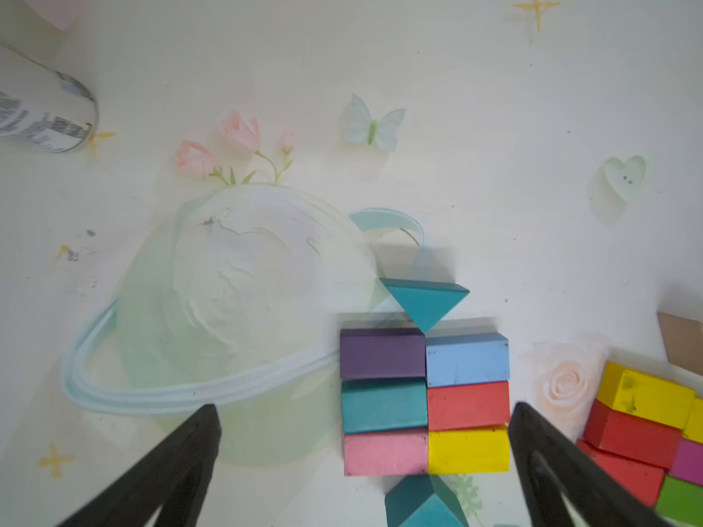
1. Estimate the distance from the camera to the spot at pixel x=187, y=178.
212 millimetres
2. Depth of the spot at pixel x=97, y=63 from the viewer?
206 millimetres
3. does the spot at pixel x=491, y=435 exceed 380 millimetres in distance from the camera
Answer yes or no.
no
